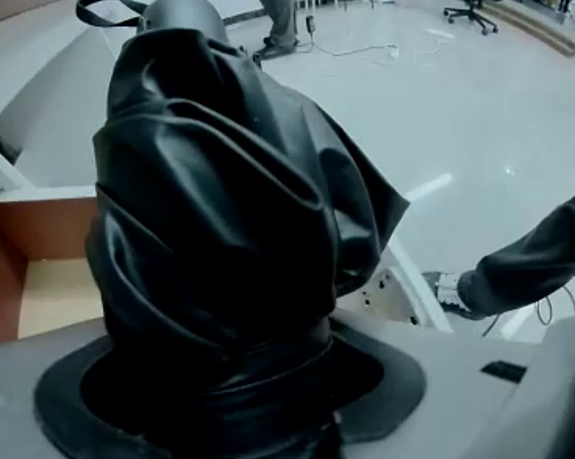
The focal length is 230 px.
Which one is deeper in the image, the spot at pixel (396, 169) or the spot at pixel (410, 96)? Use a full sentence.
Of the spot at pixel (410, 96) and the spot at pixel (396, 169), the one farther from the camera is the spot at pixel (410, 96).
From where this photo was taken, how far away is the spot at pixel (255, 3)? Round it. Use a full sentence.
Measured from the camera, the spot at pixel (255, 3) is 169 centimetres away.
Compared to the spot at pixel (444, 255), how much farther from the lens is the spot at pixel (364, 96)? Round it. Use a full sentence.
From the viewpoint, the spot at pixel (364, 96) is farther than the spot at pixel (444, 255) by approximately 33 centimetres.
Can you tell how far the spot at pixel (133, 256) is from the camera? Round it. Use a full sentence.
As far as I can tell, the spot at pixel (133, 256) is 6 centimetres from the camera.
How far does the camera sit from the spot at pixel (80, 105)? Round it. Use a full sentence.
The distance between the lens and the spot at pixel (80, 105) is 41 centimetres.
How far does the spot at pixel (255, 3) sit from the spot at pixel (396, 169)? Round it. Use a full sentence.
The vector from the spot at pixel (396, 169) to the spot at pixel (255, 3) has a length of 214 centimetres.
